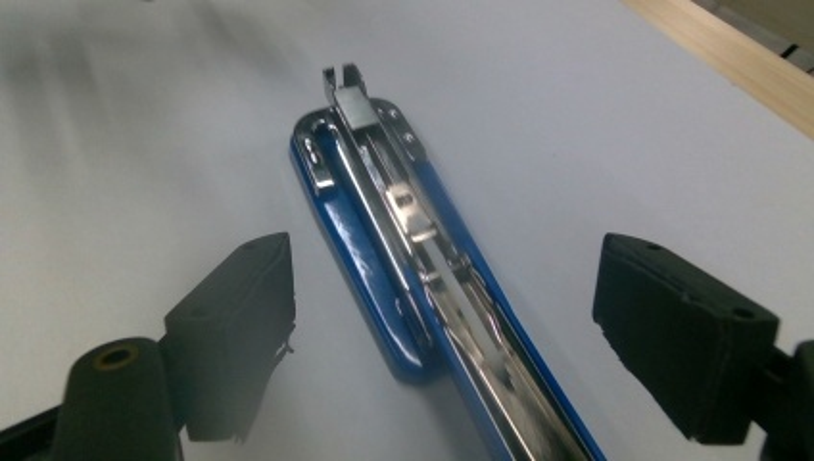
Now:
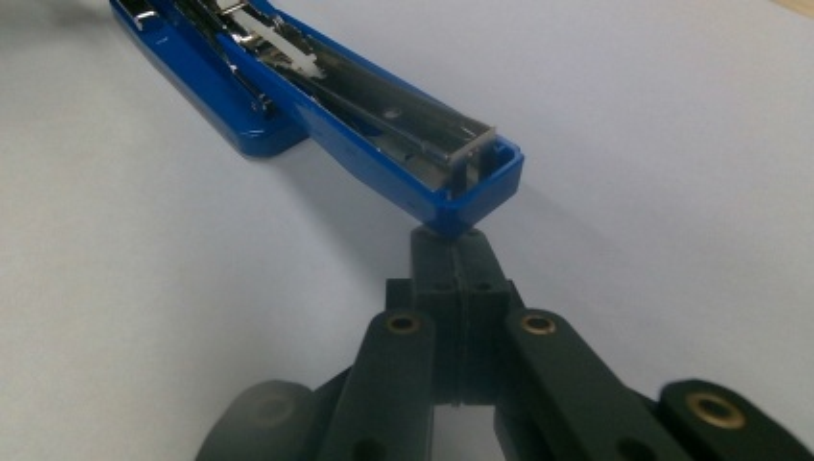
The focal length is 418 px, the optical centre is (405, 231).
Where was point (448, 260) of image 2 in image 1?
out of view
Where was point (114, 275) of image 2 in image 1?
out of view
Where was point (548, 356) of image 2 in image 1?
on the gripper
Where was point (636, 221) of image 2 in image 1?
out of view
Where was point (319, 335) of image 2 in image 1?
out of view
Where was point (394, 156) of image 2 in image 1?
out of view
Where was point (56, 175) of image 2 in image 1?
hidden
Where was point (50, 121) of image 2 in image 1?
hidden
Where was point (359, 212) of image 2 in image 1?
out of view
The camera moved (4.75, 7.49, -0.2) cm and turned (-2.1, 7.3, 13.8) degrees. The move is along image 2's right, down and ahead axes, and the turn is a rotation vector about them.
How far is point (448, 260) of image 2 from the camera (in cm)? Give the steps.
Match in image 1: out of view, so can't triangulate
Depth by eye ≈ 8.6 cm
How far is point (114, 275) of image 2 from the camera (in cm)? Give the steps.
Match in image 1: out of view, so can't triangulate
Depth by eye ≈ 12.6 cm
